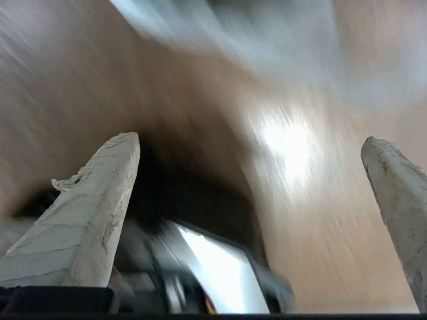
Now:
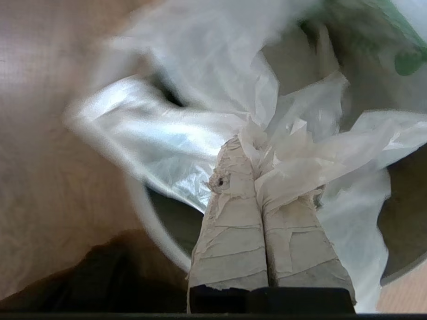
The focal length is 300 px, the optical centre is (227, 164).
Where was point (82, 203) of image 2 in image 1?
[101, 100]
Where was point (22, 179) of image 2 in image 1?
[43, 83]
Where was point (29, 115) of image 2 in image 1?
[33, 14]
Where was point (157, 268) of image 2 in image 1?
[179, 156]
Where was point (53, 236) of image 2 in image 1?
[83, 136]
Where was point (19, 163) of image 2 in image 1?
[37, 67]
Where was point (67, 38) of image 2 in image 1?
out of view
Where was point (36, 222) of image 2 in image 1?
[66, 125]
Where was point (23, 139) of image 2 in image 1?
[34, 40]
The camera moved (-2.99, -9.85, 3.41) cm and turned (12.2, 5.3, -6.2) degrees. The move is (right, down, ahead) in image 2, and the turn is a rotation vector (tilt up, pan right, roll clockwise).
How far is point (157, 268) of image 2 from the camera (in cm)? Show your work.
Match in image 1: (179, 156)
Lens distortion: small
Without the rotation = (179, 156) rotated by (-12.2, -5.3, 6.2) degrees = (147, 214)
Parallax in y = 214 - 268 = -54 px
Pixels from centre = 214 - 164 = 50 px
Depth = (focal length * move down - pixels from centre * move ahead) / parallax = (300 * (-9.85) - 50 * 3.41) / (-54) = (-2955 - 170.5) / (-54) = -3125.5 / (-54) = 57.9 cm
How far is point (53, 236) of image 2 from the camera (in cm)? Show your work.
Match in image 1: (83, 136)
Lens distortion: small
Without the rotation = (83, 136) rotated by (-12.2, -5.3, 6.2) degrees = (48, 182)
Parallax in y = 182 - 236 = -54 px
Pixels from centre = 182 - 164 = 18 px
Depth = (focal length * move down - pixels from centre * move ahead) / parallax = (300 * (-9.85) - 18 * 3.41) / (-54) = (-2955 - 61.38) / (-54) = -3016.38 / (-54) = 55.9 cm
